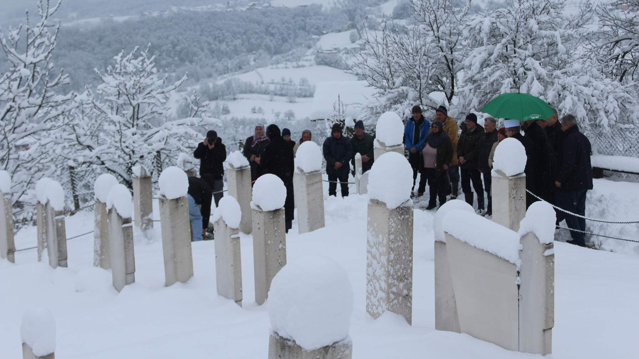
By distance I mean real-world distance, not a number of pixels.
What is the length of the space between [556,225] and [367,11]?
51808 millimetres

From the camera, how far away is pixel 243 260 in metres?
5.76

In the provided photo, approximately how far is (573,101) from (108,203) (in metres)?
8.74

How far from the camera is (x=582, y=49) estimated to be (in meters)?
14.0

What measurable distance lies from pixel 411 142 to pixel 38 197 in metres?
5.69

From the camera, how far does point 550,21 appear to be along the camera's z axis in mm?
11586

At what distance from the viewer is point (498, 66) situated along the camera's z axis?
37.5 ft

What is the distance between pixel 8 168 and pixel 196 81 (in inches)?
1581

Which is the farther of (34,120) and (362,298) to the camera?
(34,120)

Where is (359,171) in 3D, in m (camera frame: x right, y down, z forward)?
(0.73, -0.14, 10.09)

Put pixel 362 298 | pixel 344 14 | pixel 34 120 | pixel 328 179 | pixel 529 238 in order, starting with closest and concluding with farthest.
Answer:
pixel 529 238, pixel 362 298, pixel 328 179, pixel 34 120, pixel 344 14

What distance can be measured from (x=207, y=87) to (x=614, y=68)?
3518cm

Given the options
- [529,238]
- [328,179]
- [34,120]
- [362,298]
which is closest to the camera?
[529,238]

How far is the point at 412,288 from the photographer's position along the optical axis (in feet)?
12.7

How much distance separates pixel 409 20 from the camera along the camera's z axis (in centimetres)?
2370

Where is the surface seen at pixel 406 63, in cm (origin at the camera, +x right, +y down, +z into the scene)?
(214, -283, 1335)

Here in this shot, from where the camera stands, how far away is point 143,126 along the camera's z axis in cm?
1606

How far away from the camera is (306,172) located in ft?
22.5

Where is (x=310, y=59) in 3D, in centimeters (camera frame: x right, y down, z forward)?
(-99, -1293, 5850)

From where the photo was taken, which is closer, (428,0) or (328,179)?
(328,179)

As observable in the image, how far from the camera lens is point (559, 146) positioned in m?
7.09

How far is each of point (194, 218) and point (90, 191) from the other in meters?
4.68

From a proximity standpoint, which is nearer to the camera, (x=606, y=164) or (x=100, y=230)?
(x=100, y=230)
